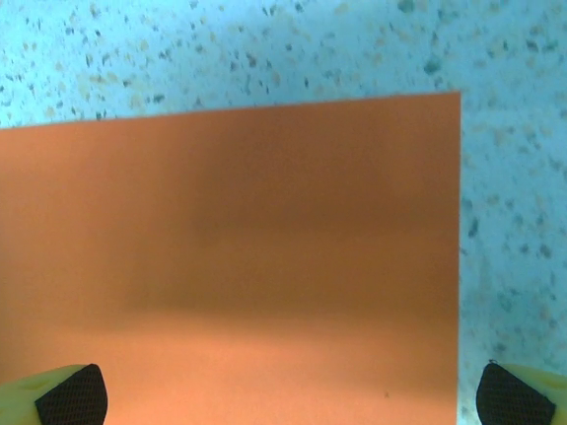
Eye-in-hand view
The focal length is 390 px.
<question>I'm the arm. In my wrist camera, how far is the paper at (225,286) above or below where I'm pointing, in mm? Roughly is fine.</question>
<answer>up: 8 millimeters</answer>
<question>how much to nudge the hand left or right for the paper at (225,286)
Give it in mm. Roughly is fine.</question>
<answer>left: 19 millimeters</answer>
<question>How far ahead of the fingertips, along the approach axis, is the paper at (225,286)?
A. 30 millimeters B. 57 millimeters</question>
<answer>A</answer>
